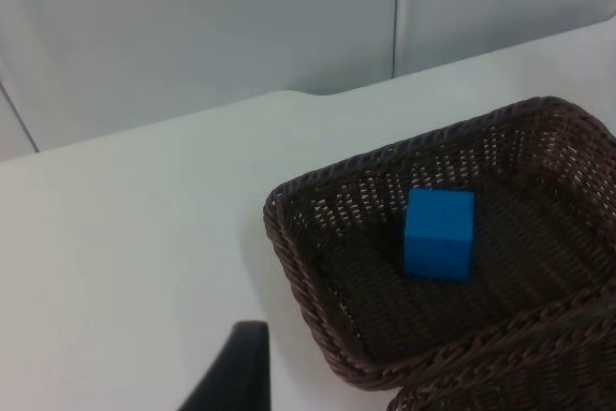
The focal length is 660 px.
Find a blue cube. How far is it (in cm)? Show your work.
Location: (438, 232)
Opposite edges: (436, 277), (441, 190)
Size in the image = sqrt((441 - 436)^2 + (277 - 190)^2) = 87 px
Real size: about 6.8 cm
Depth = focal length * real size / size in the image = 660 * 6.8 / 87 = 51.6 cm
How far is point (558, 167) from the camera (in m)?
0.575
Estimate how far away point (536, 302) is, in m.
0.505
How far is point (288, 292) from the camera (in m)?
0.551
